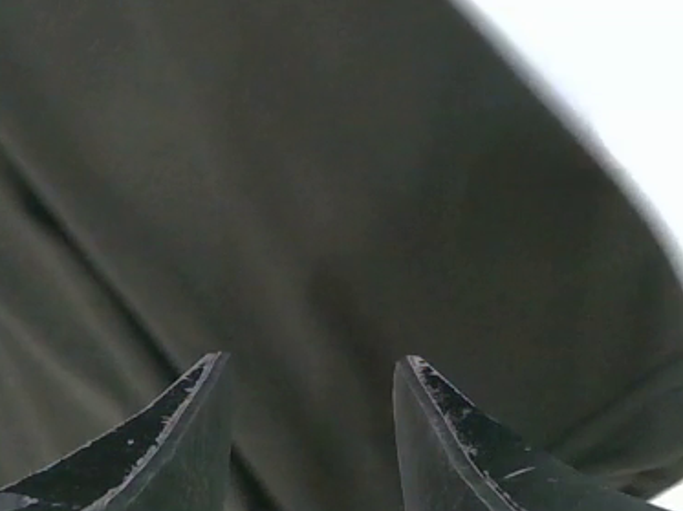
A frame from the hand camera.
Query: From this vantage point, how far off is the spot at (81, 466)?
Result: 8.7 cm
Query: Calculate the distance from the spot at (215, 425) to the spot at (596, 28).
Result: 11.5 cm
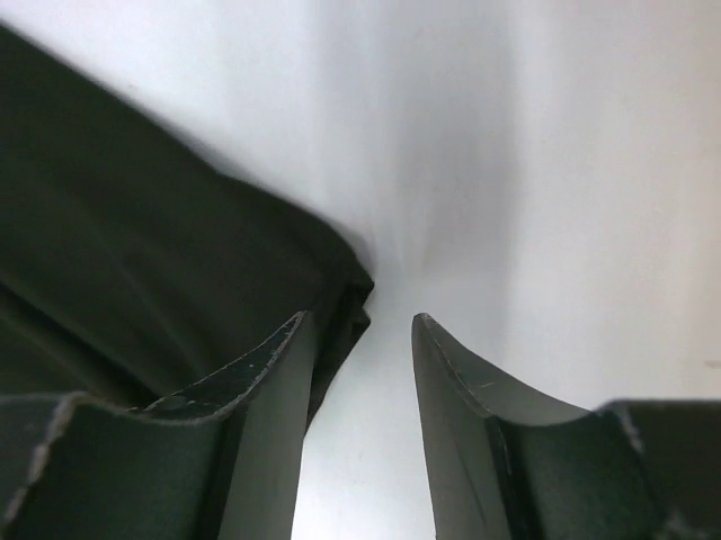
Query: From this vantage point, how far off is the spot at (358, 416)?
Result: 19.4 cm
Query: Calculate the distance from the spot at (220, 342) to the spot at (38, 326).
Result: 11.2 cm
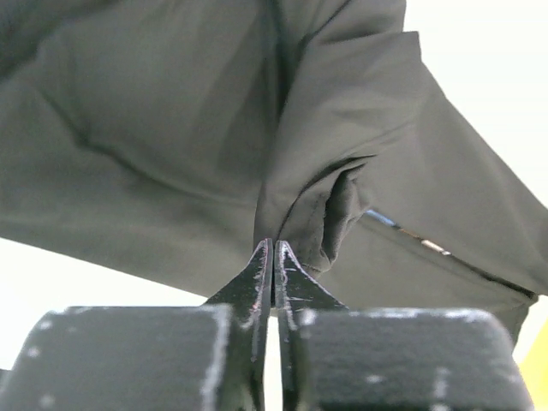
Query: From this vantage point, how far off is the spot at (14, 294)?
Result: 17.5 cm
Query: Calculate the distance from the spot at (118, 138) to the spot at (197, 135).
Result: 4.2 cm
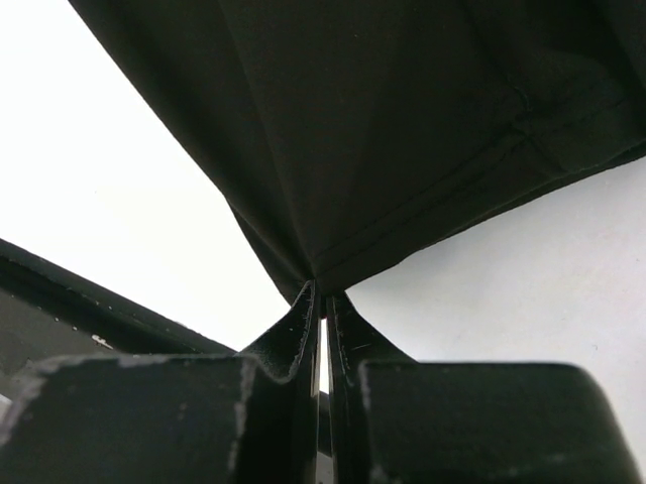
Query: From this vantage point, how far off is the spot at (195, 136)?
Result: 15.7 cm
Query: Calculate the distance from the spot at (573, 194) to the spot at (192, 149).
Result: 13.6 cm
